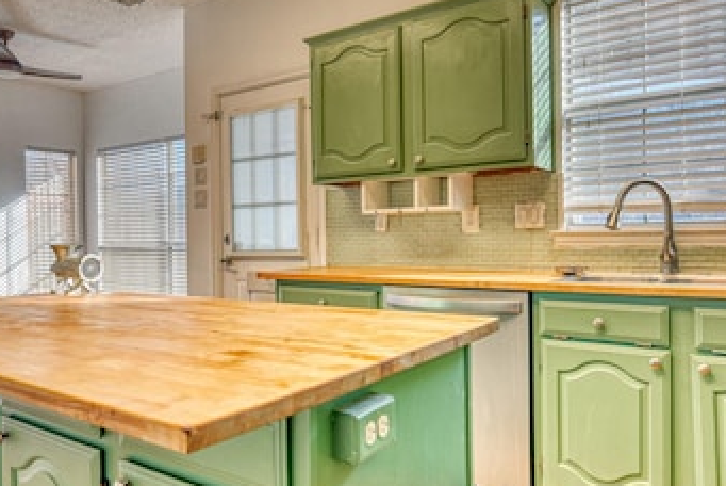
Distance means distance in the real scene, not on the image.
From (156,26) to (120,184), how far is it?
2.13 metres

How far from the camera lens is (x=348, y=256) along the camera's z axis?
12.1ft

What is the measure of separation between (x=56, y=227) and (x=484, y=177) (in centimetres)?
512

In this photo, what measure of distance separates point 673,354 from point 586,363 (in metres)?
0.27

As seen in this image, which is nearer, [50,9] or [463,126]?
[463,126]

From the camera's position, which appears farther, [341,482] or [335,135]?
[335,135]

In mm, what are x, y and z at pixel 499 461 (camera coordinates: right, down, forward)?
(521, 864, 2564)

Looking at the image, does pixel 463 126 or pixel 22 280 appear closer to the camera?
pixel 463 126

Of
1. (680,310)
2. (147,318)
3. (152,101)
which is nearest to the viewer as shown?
(147,318)

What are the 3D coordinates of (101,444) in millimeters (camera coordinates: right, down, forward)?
(-490, 376, 1107)

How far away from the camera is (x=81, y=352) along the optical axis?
112 cm

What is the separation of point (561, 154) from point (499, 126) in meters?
0.41

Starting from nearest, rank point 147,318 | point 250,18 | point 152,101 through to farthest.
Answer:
point 147,318, point 250,18, point 152,101

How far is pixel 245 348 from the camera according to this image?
1.17m

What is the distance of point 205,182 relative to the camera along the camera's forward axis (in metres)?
4.42

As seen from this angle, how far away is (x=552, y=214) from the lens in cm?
309

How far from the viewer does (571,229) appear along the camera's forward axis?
9.98ft

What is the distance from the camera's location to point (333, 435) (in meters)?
0.94

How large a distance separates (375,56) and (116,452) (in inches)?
98.5

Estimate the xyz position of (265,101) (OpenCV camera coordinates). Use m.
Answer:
(-0.65, -0.92, 4.06)

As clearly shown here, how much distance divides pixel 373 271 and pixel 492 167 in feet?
2.42

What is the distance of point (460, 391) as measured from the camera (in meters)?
1.40

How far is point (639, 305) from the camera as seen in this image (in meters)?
2.28
